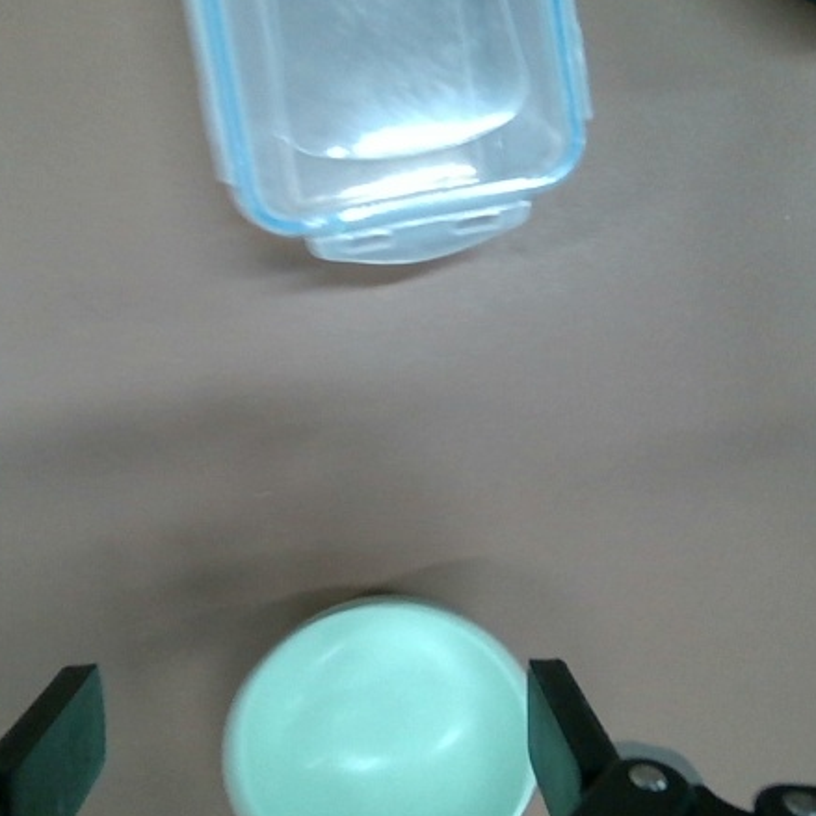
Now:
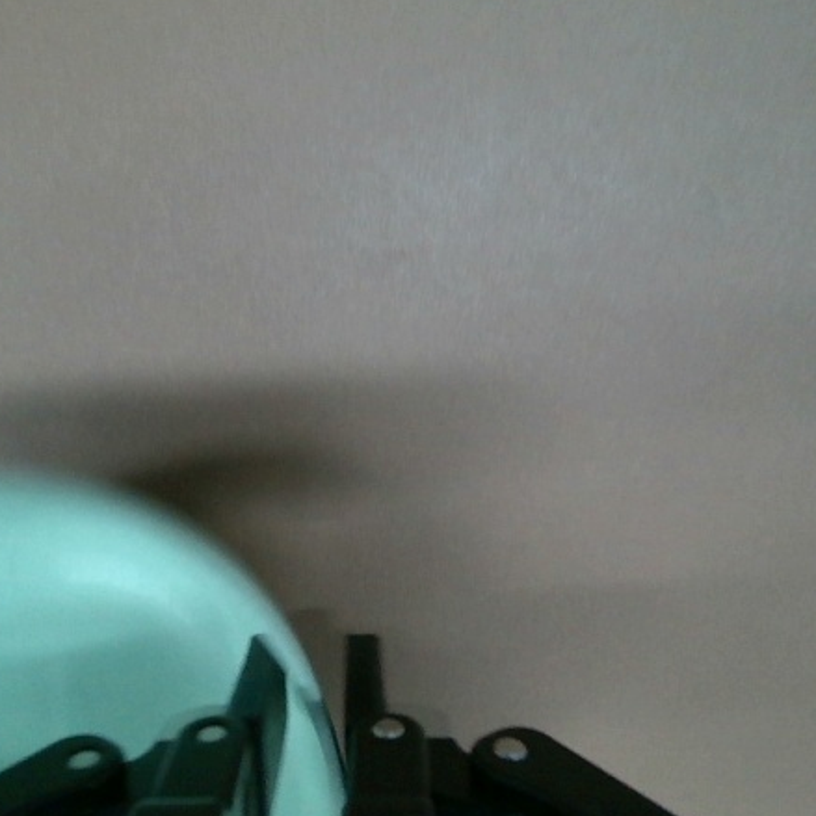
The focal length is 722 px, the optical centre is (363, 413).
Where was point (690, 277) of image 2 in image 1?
[644, 456]
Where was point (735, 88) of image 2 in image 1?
[657, 365]
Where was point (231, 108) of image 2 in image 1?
[415, 401]
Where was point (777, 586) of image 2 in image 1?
[704, 601]
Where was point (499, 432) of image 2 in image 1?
[557, 540]
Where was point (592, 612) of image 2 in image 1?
[611, 624]
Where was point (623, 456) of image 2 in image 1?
[620, 545]
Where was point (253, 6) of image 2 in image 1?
[423, 352]
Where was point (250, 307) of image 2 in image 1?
[431, 493]
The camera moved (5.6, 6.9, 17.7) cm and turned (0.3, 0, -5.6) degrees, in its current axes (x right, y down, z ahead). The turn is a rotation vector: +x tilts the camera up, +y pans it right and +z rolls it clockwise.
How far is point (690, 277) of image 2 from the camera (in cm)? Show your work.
Same point in image 1: (644, 456)
Lens distortion: small
Corrected for the turn = (644, 456) rotated by (-0.3, 0, 5.6) degrees = (638, 487)
Disparity in y = 487 - 277 = 210 px
Pixels from centre = 487 - 413 = 74 px
Depth = (focal length * move down - pixels from centre * move ahead) / disparity = (722 * 6.9 - 74 * 17.7) / 210 = (4981.8 - 1309.8) / 210 = 3672 / 210 = 17.5 cm
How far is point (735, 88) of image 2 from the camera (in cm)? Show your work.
Same point in image 1: (657, 365)
Lens distortion: small
Corrected for the turn = (657, 365) rotated by (-0.3, 0, 5.6) degrees = (660, 398)
Disparity in y = 398 - 88 = 310 px
Pixels from centre = 398 - 413 = -15 px
Depth = (focal length * move down - pixels from centre * move ahead) / disparity = (722 * 6.9 - (-15) * 17.7) / 310 = (4981.8 - (-265.5)) / 310 = 5247.3 / 310 = 16.9 cm
